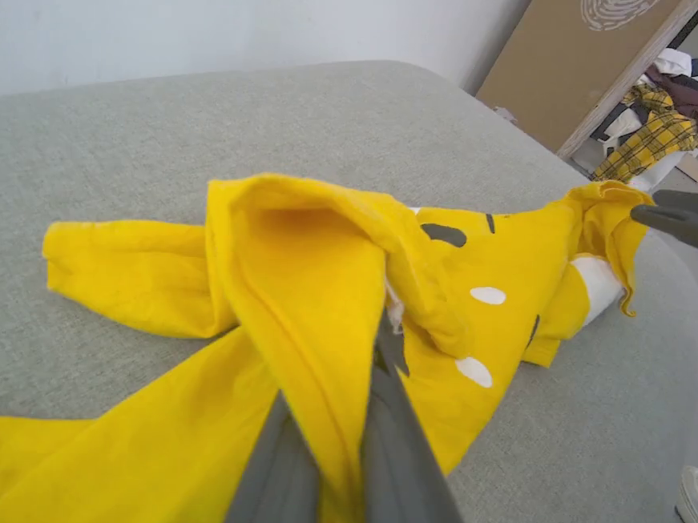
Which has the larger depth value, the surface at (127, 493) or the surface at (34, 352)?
surface at (34, 352)
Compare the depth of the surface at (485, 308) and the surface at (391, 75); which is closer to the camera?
surface at (485, 308)
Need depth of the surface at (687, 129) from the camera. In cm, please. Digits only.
103.7
